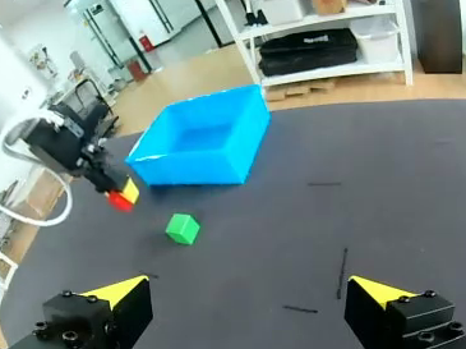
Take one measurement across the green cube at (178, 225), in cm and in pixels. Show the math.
Actual size: about 4.5 cm
Edge pixels: (168, 221), (197, 235)
Size in pixels = sqrt((197 - 168)^2 + (235 - 221)^2) = 32 px
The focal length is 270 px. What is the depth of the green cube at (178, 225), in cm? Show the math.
Distance = focal length * actual size / size in pixels = 270 * 4.5 / 32 = 38.0 cm
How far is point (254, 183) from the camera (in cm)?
39.6
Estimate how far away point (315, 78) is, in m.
1.82
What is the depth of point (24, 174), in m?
2.93
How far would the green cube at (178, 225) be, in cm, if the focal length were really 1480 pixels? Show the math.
Distance = focal length * actual size / size in pixels = 1480 * 4.5 / 32 = 208.1 cm
